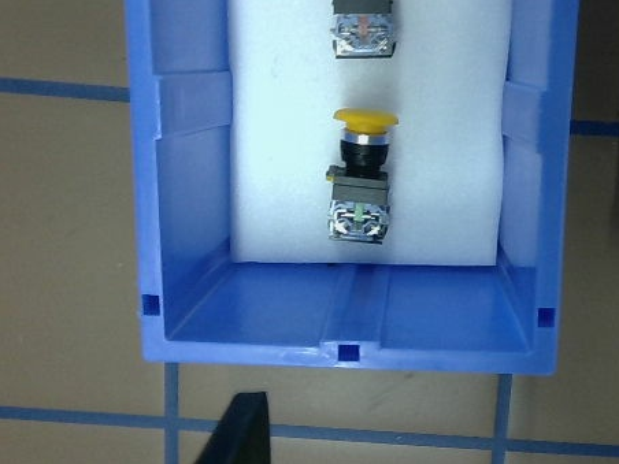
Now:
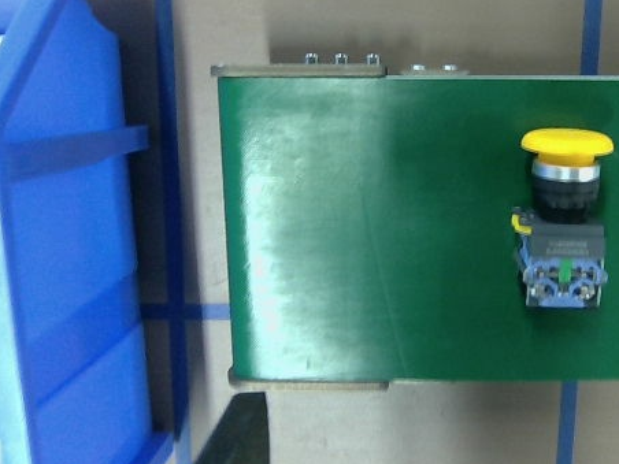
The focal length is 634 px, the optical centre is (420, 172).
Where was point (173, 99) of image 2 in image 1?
out of view
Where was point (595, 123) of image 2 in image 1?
out of view
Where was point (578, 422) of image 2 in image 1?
out of view
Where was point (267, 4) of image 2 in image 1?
out of view
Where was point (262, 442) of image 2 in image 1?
on the gripper
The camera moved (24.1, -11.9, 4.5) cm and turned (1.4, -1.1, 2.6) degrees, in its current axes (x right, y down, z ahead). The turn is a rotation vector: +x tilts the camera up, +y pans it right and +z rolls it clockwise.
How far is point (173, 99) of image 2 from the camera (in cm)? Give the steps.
In image 1: out of view, so can't triangulate
Depth by eye ≈ 36.6 cm
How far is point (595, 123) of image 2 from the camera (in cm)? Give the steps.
In image 1: out of view, so can't triangulate
Depth by eye ≈ 30.3 cm
